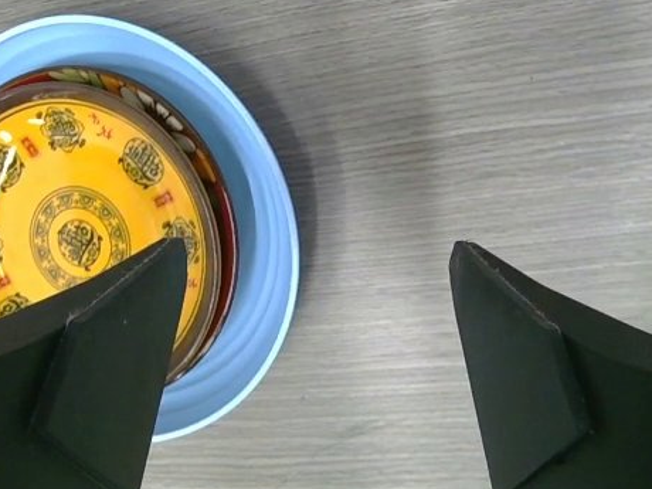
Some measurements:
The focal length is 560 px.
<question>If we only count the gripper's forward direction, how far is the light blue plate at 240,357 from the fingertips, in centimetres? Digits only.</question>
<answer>2.3</answer>
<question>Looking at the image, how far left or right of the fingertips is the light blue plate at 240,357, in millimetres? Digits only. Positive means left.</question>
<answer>37</answer>
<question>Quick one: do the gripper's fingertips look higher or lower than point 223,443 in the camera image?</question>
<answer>higher</answer>
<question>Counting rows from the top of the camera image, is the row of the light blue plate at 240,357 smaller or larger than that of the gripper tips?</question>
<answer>larger</answer>
